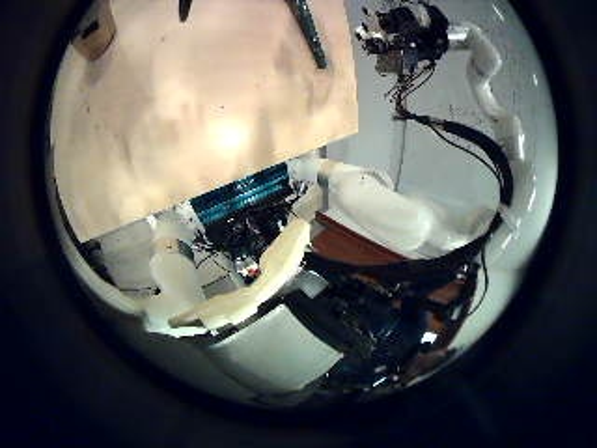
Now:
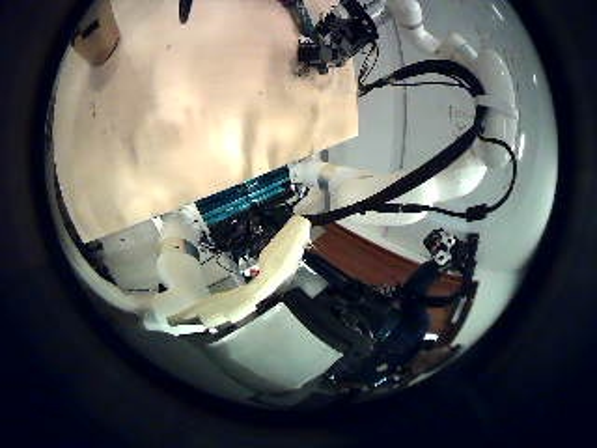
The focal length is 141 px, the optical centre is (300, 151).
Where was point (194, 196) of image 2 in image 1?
[191, 195]
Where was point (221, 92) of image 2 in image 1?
[217, 88]
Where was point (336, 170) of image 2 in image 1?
[336, 167]
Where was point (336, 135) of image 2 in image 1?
[336, 131]
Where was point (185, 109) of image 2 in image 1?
[182, 106]
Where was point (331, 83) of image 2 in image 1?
[330, 78]
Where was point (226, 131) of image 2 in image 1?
[223, 128]
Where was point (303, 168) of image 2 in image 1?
[301, 165]
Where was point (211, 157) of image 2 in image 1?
[207, 155]
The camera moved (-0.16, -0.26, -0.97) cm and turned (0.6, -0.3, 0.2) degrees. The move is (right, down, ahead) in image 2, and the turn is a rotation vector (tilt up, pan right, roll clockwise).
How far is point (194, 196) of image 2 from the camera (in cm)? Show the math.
In image 1: (191, 195)
Lens distortion: too large to triangulate
Depth by eye ≈ 28.1 cm
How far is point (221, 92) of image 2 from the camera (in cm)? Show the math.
In image 1: (217, 88)
Lens distortion: too large to triangulate
Depth by eye ≈ 28.5 cm
